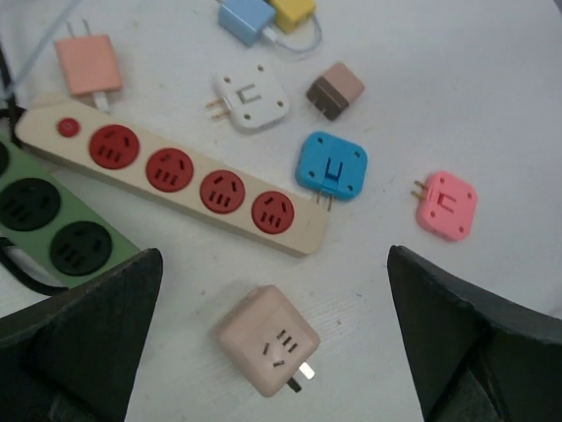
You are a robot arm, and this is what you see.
A ruler laid along the cream strip at (174,174) would read about 0.247 m.
The true width of the cream strip at (174,174) is 0.049 m.
The vector from the cream strip at (174,174) to the beige plug at (268,342) has a length of 0.145 m.
